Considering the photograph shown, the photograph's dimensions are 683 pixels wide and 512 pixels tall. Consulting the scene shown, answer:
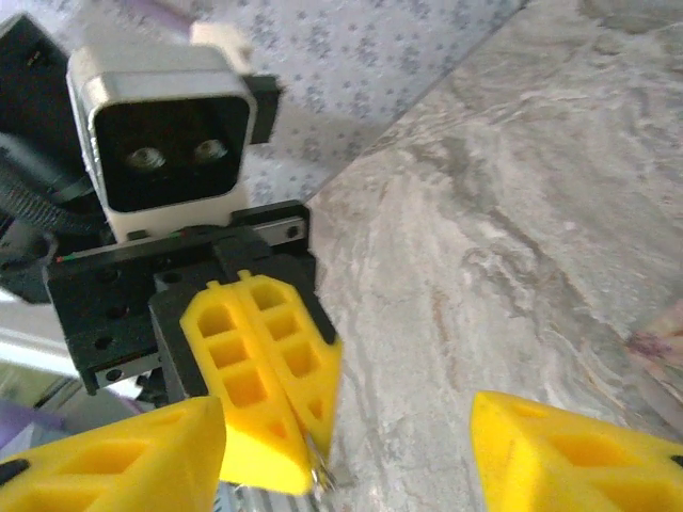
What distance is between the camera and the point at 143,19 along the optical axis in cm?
54.1

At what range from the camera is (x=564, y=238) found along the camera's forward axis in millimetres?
426

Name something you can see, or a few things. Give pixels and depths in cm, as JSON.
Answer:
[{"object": "key", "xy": [322, 472], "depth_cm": 11.2}]

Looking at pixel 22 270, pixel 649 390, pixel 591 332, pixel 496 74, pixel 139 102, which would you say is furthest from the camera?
pixel 496 74

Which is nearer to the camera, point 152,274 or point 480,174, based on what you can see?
point 152,274

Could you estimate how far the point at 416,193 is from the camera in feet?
1.900

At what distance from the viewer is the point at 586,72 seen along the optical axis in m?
0.528

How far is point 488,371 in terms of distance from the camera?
1.301ft

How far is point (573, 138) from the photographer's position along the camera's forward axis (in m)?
0.485

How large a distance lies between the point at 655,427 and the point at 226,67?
1.227 ft

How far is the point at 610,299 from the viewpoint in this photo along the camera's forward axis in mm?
371

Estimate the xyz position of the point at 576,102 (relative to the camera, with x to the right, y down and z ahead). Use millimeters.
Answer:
(290, -190, 512)

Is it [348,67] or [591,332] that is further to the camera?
[348,67]

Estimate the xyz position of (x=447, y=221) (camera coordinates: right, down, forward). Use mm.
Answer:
(131, -44, 523)

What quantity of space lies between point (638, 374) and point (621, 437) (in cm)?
33.0

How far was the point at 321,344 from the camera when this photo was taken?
0.133 m

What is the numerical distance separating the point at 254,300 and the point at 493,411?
8.5cm

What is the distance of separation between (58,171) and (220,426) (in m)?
0.146
